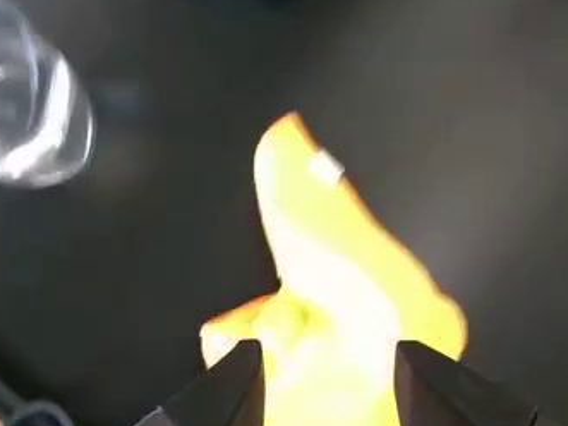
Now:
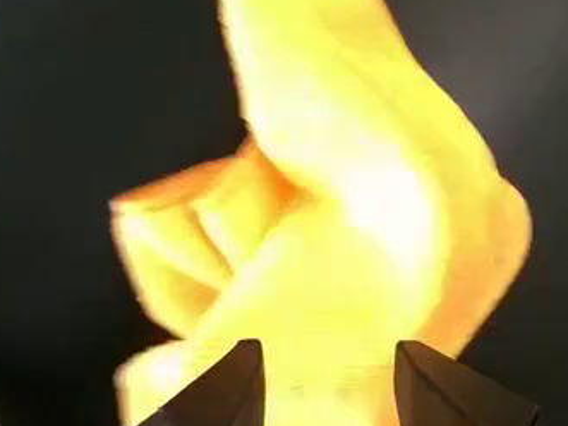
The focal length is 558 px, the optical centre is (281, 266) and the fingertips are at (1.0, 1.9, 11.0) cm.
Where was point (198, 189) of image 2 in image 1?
[252, 314]
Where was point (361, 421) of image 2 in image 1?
out of view
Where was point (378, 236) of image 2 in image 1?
[365, 340]
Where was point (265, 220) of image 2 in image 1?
[294, 332]
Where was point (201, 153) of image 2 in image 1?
[253, 295]
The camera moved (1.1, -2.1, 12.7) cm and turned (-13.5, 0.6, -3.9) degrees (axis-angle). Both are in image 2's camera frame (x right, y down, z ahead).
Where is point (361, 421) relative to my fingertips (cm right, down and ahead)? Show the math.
In image 1: out of view, so can't triangulate
Depth by eye ≈ 19.0 cm
Right of the camera = (x − centre x) × depth / focal length = (361 − 281) × 19.0 / 558 = 2.7 cm
Down from the camera = (y − centre y) × depth / focal length = (421 − 266) × 19.0 / 558 = 5.3 cm
Offset = (right, down, depth) − fingertips = (2.7, 5.3, 19.0) − (1.0, 1.9, 11.0) = (1.7, 3.4, 8.0) cm
Would closing now pinch that exact spot? no
